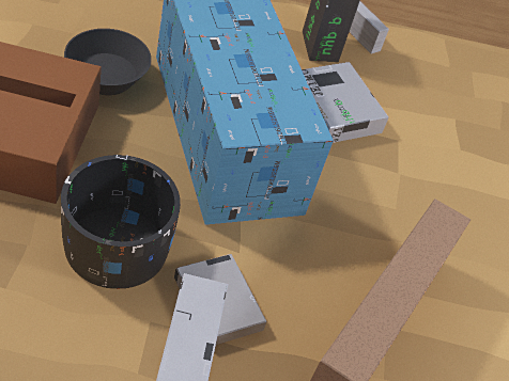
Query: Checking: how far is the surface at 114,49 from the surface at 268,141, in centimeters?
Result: 22 cm.
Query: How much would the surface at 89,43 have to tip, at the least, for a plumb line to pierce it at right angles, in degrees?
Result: 60 degrees.
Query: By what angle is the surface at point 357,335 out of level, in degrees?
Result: 0 degrees.
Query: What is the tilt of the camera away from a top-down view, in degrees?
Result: 42 degrees.
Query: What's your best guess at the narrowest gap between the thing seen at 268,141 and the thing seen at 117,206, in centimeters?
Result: 3 cm.
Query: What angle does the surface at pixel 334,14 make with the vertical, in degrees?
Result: 0 degrees.
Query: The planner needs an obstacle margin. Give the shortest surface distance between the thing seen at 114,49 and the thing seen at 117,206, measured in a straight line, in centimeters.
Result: 11 cm.
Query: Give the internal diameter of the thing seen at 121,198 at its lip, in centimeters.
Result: 7 cm.
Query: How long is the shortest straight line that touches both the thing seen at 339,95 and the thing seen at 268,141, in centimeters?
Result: 3 cm.
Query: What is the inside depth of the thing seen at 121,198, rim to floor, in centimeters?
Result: 5 cm.
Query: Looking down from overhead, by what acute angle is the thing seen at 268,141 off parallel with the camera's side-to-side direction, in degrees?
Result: 74 degrees.
